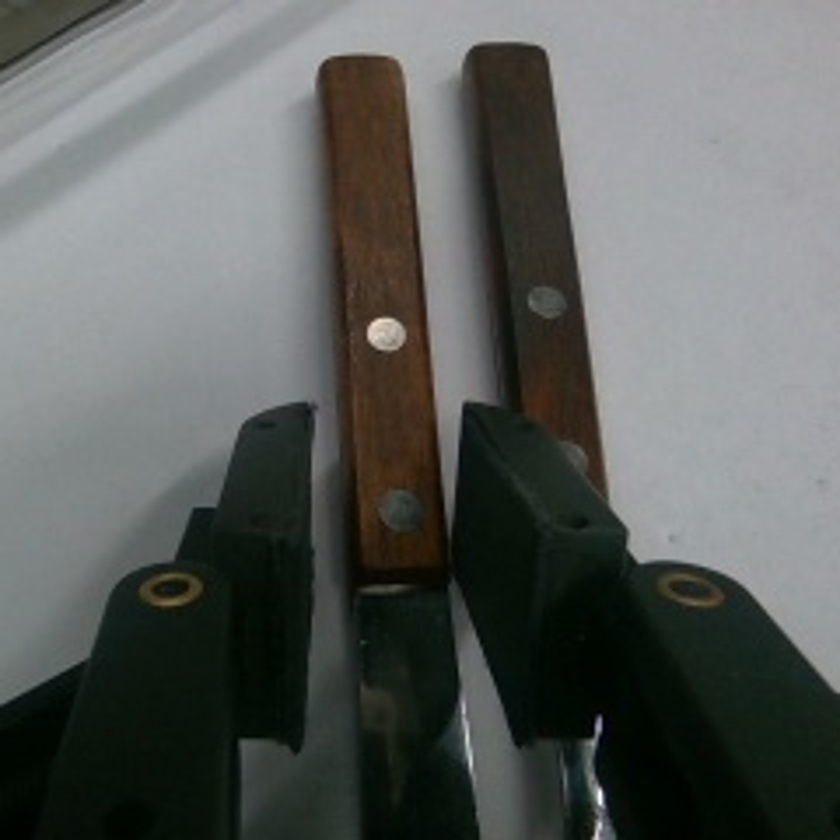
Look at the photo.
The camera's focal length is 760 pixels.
> I'm curious how wide the wooden handle seen at [386, 411] is. No need to be exact.
1cm
